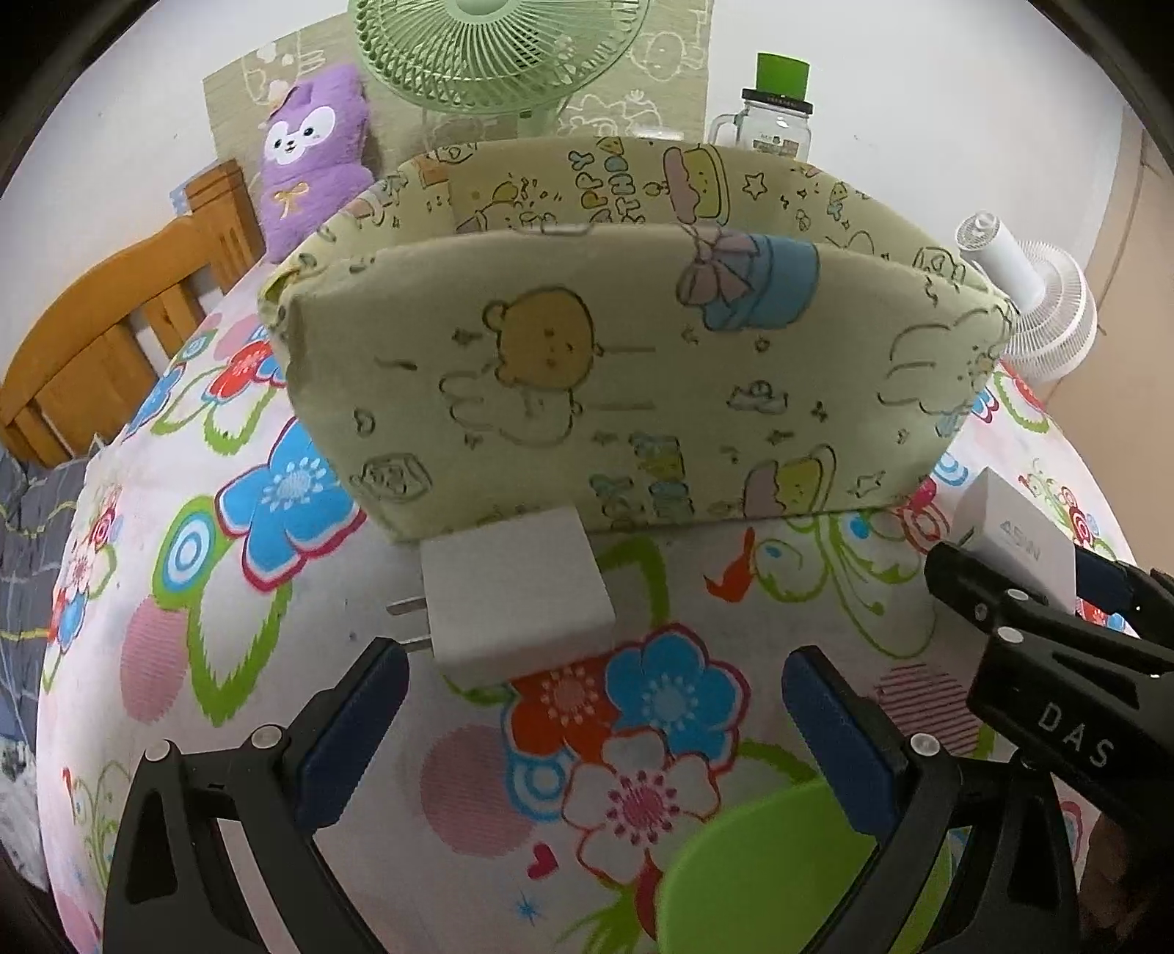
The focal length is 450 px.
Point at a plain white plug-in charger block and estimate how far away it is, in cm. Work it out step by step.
Location: (515, 594)
Endpoints: (429, 620), (601, 577)
Size in pixels = √((601 - 429)² + (620 - 577)²) = 177 px
Real size ≈ 4.5 cm
Depth = focal length × real size / size in pixels = 450 × 4.5 / 177 = 11.4 cm
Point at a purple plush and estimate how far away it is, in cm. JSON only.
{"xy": [299, 197], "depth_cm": 28.5}
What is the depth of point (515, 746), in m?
0.11
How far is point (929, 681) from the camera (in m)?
0.11
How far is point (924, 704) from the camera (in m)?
0.11
